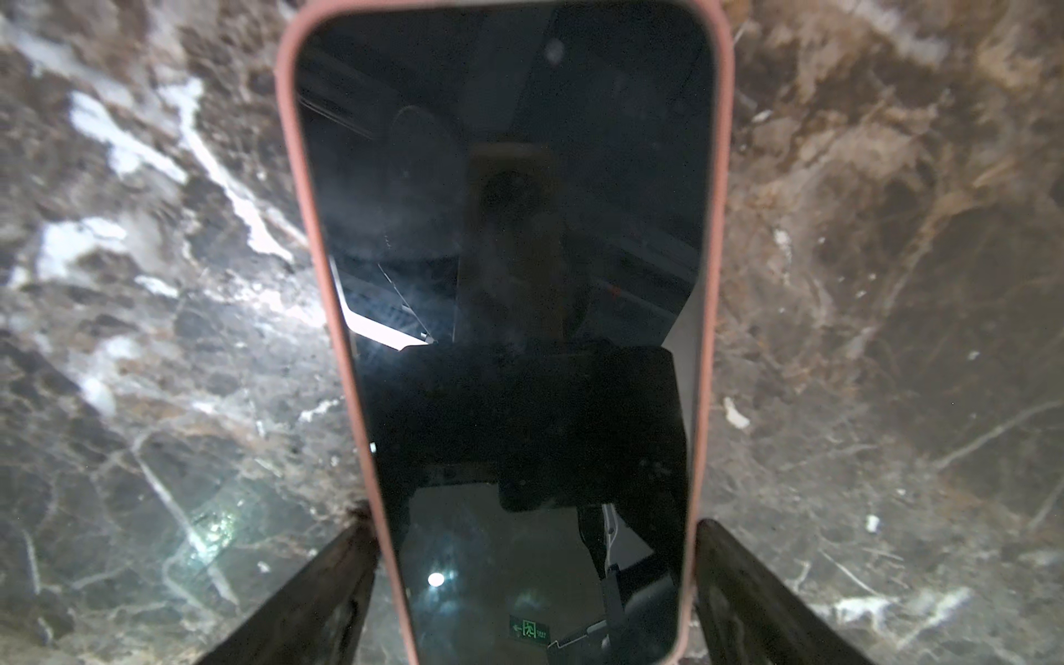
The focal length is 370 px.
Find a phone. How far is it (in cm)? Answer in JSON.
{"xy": [507, 139], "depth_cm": 7.3}
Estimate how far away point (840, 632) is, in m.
0.12
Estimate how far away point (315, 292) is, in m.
0.08
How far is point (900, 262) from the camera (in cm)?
8.5
